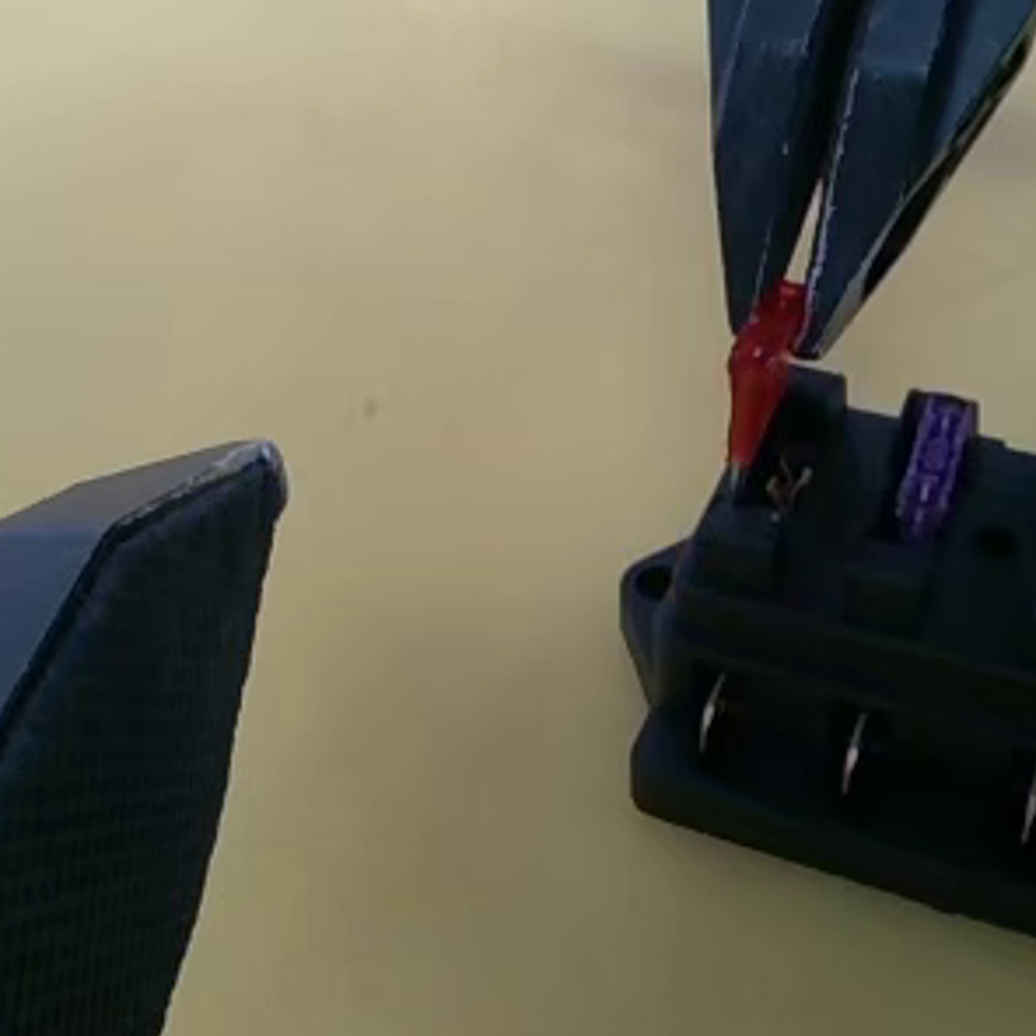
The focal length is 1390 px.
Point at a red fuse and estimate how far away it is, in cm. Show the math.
Location: (771, 334)
Edge pixels: (732, 468), (780, 285)
Size in the image = √((780 - 732)² + (468 - 285)²) = 189 px
Actual size ≈ 2.1 cm
Distance from the camera = focal length · actual size / size in the image = 1390 · 2.1 / 189 = 15.4 cm
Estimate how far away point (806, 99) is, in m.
0.142
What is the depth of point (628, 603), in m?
0.165
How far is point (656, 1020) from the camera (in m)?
0.135
